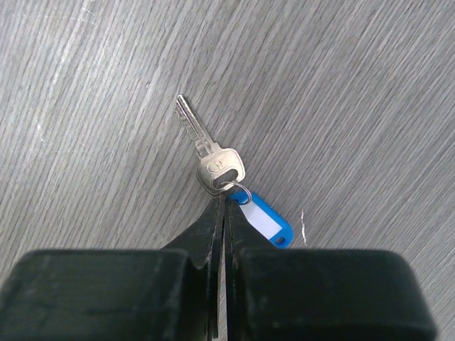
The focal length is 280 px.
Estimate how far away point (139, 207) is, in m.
0.145
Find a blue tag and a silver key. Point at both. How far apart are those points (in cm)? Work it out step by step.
Blue tag: pixel (261, 216), depth ≈ 15.1 cm
Silver key: pixel (218, 160), depth ≈ 14.2 cm
Difference across the image ≈ 3.8 cm
Depth difference = 15.1 - 14.2 = 0.9 cm
Total distance = √(difference across the image² + depth difference²) = √(3.8² + 0.9²) = 3.9 cm
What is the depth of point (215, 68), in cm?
12.8
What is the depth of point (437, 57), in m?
0.142
